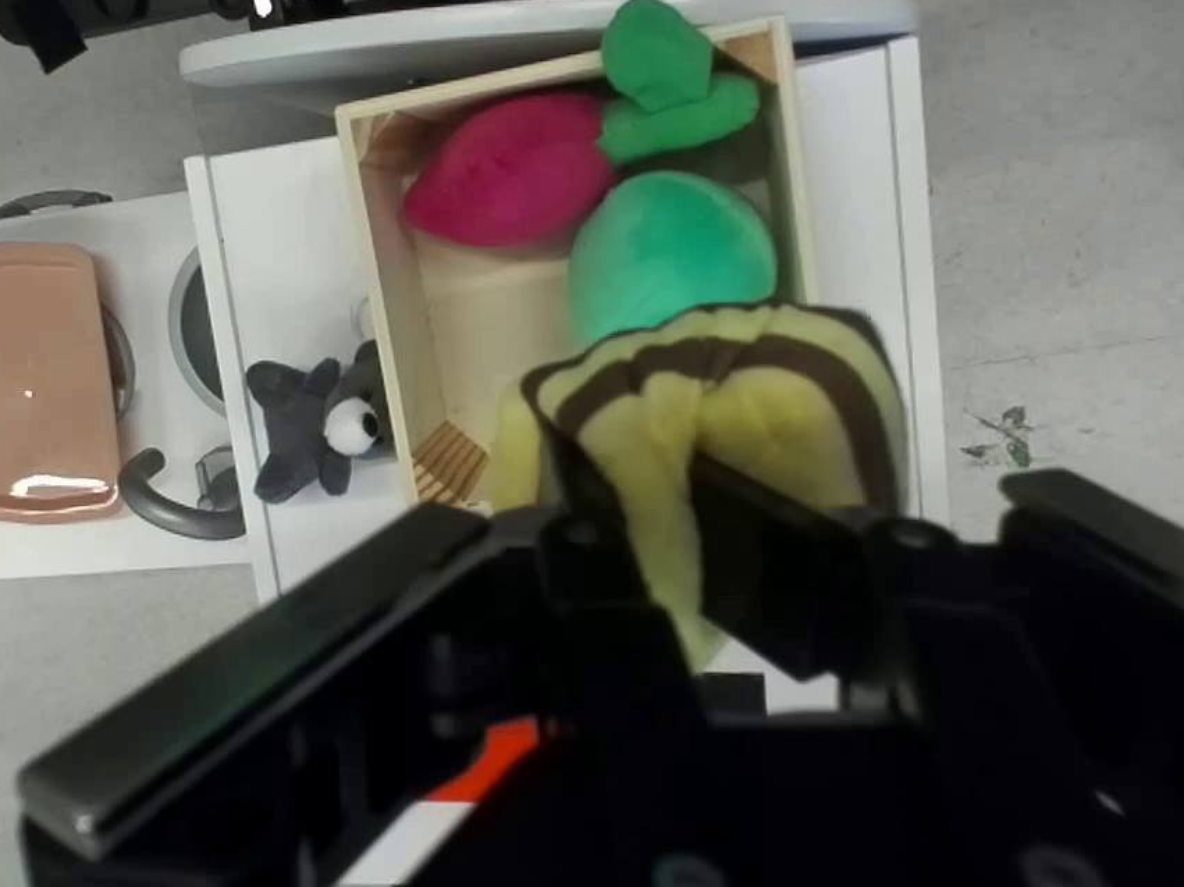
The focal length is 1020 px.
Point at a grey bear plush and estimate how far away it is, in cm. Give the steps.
Position in the image: (323, 405)
Edge pixels: (310, 370), (327, 492)
Span in pixels = √((327 − 310)² + (492 − 370)²) = 123 px
True span ≈ 4.5 cm
Distance from the camera = focal length × true span ÷ span in pixels = 1020 × 4.5 ÷ 123 = 37.3 cm
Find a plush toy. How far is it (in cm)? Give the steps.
Position in the image: (515, 180)
Edge pixels: (493, 106), (520, 245)
Span in pixels = √((520 − 493)² + (245 − 106)²) = 142 px
True span ≈ 4.4 cm
Distance from the camera = focal length × true span ÷ span in pixels = 1020 × 4.4 ÷ 142 = 31.6 cm
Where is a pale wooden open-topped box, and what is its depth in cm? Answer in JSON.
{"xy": [466, 305], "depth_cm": 37.4}
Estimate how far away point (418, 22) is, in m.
0.309
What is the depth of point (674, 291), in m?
0.294
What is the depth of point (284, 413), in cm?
37.0
